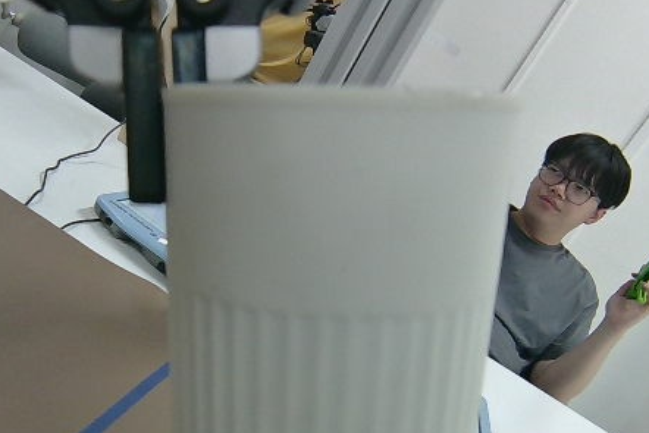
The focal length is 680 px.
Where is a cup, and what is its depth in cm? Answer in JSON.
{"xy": [336, 215], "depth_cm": 15.1}
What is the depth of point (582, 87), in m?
2.179
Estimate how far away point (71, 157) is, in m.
1.100
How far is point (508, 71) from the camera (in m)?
2.228
